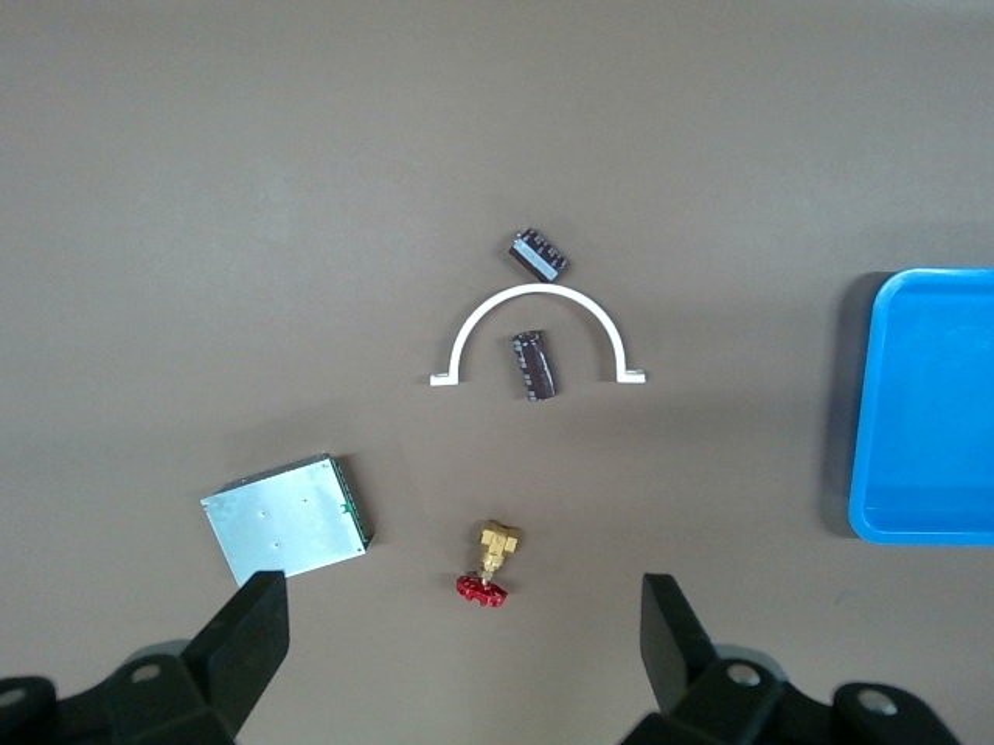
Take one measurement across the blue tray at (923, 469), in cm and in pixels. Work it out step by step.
Real size ≈ 25.8 cm
Edge pixels: (921, 269), (921, 542)
Size in pixels = 542 - 269 = 273 px
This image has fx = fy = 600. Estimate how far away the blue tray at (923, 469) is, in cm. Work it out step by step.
Distance = focal length × real size / size in pixels = 600 × 25.8 / 273 = 56.7 cm
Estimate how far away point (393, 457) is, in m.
0.59
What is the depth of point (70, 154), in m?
0.54
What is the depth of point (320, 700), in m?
0.64
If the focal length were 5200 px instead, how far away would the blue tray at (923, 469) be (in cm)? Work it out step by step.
Distance = focal length × real size / size in pixels = 5200 × 25.8 / 273 = 491.4 cm
